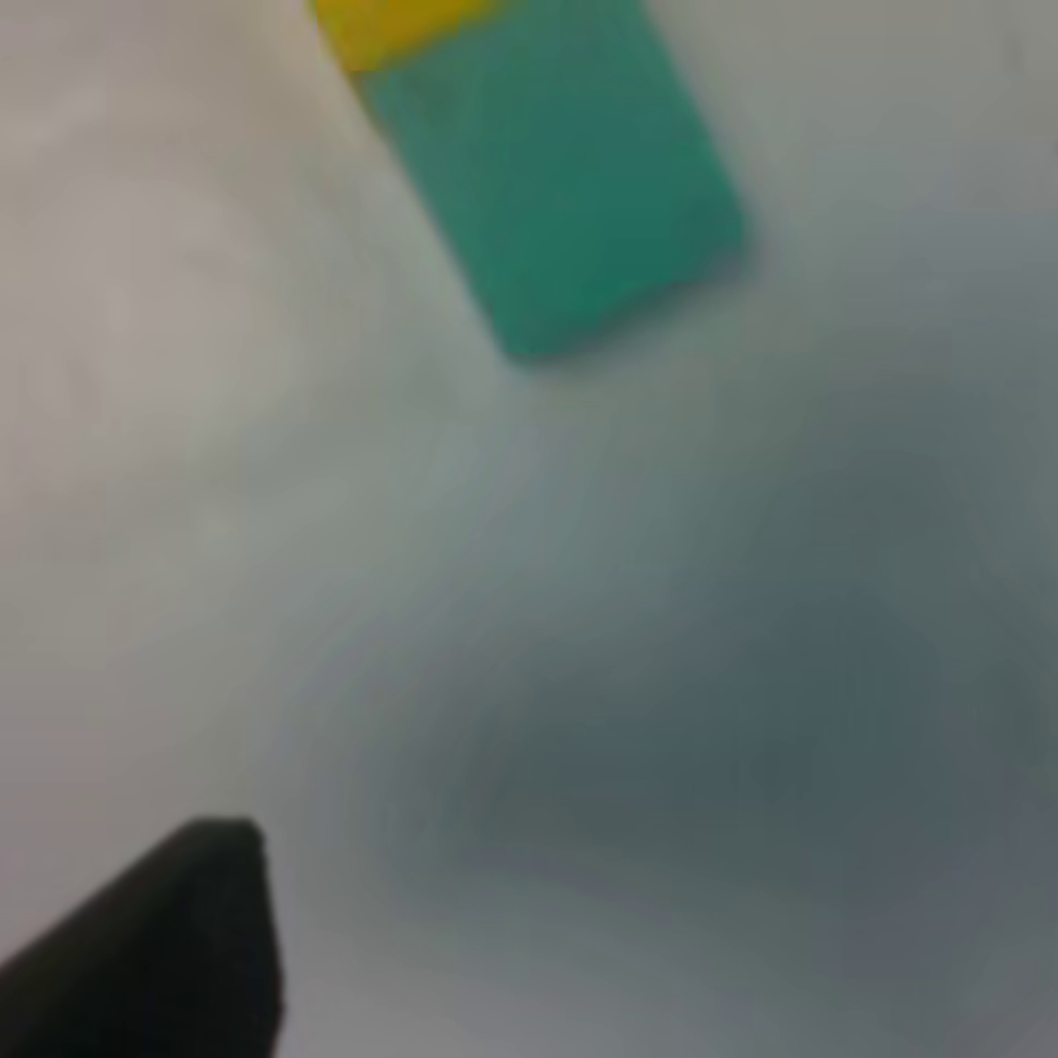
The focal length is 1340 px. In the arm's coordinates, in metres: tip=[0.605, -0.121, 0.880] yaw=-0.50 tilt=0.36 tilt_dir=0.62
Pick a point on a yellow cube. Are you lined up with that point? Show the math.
Yellow cube: pixel (373, 34)
Going straight down, the gripper lands at: (561, 658)
Offset right in the image ~ -0.029 m
Offset up in the image ~ 0.101 m
Image right, in the arm's axes = (cos(yaw), sin(yaw)) = (cos(-0.50), sin(-0.50)) = (0.878, -0.479)
Image up, in the arm's axes = (-sin(yaw), cos(yaw)) = (0.479, 0.878)
Move = offset right * image right + offset up * image up = -0.029 * (0.878, -0.479) + 0.101 * (0.479, 0.878) = (0.023, 0.103) m
Goal = tip + move = (0.605, -0.121) + (0.023, 0.103) = (0.628, -0.018) m
Distance to move = sqrt(0.023**2 + 0.103**2) = 0.106 m
Lined up (within 0.02 m)? 0.106 >= 0.02, so no
